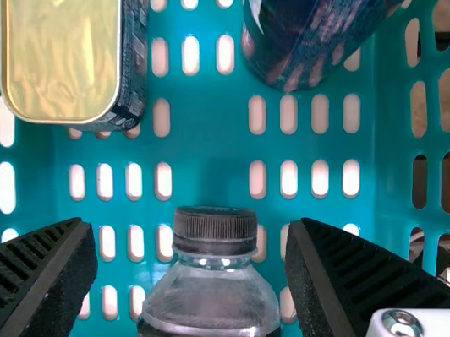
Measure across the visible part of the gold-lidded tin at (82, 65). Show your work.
Physical span: about 6.9 cm
Endpoints: (0, 65), (145, 65)
Span in pixels = 145 - 0 = 145 px
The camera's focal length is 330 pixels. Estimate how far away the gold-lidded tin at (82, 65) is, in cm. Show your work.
Depth = focal length * physical span / span in pixels = 330 * 6.9 / 145 = 15.7 cm
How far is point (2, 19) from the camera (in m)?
0.15
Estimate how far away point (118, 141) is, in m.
0.20
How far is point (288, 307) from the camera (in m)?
0.20
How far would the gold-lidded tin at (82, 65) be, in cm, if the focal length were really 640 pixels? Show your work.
Depth = focal length * physical span / span in pixels = 640 * 6.9 / 145 = 30.5 cm
